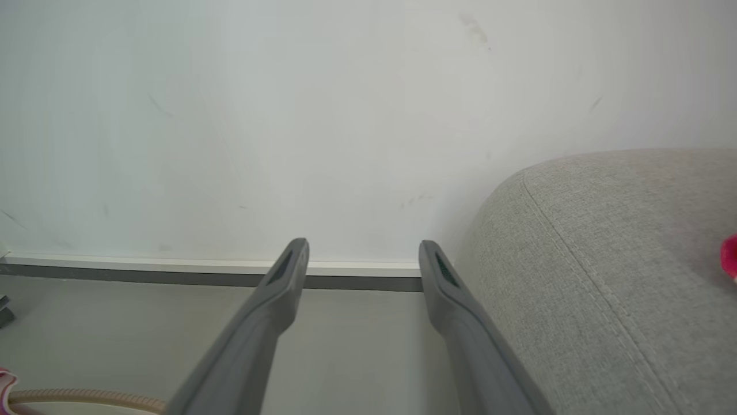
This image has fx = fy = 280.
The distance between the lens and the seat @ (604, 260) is 6 inches.
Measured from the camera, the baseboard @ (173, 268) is 22 inches away.
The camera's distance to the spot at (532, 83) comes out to 13 inches.
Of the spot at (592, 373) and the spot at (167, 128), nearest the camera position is the spot at (592, 373).
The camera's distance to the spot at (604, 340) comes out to 5 inches.
